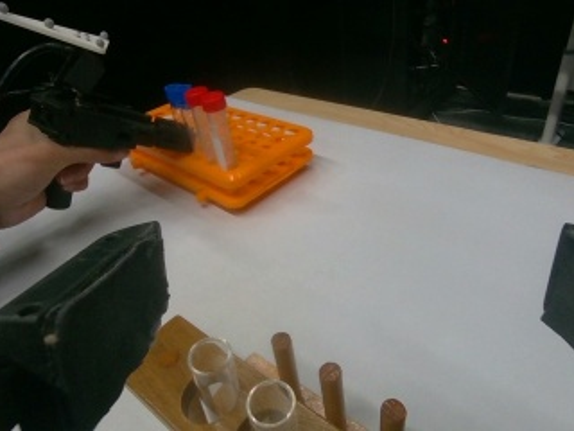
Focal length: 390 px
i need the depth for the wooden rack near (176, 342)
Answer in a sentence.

From where the picture was taken, the wooden rack near (176, 342) is about 17.5 centimeters away.

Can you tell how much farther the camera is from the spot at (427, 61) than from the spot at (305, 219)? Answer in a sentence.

The front-to-back separation from the spot at (305, 219) back to the spot at (427, 61) is 145.5 centimeters.

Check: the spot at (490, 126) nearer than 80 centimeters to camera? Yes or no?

No

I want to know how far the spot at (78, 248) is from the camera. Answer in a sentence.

As far as I can tell, the spot at (78, 248) is 39.1 centimeters from the camera.

